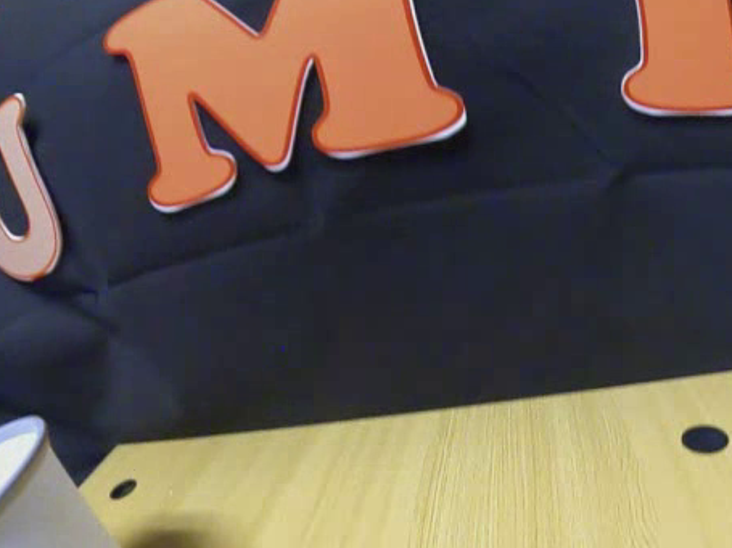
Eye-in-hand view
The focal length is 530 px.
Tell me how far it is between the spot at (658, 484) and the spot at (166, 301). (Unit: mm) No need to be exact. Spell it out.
five hundred thirty-six millimetres
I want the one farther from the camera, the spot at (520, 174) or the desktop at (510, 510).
the spot at (520, 174)
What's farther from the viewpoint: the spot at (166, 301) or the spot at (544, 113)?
the spot at (166, 301)
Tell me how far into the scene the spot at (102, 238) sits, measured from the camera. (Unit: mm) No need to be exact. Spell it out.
five hundred forty-four millimetres
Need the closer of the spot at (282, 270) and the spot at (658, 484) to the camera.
the spot at (658, 484)
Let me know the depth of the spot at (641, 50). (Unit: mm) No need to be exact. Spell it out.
three hundred eighty-eight millimetres
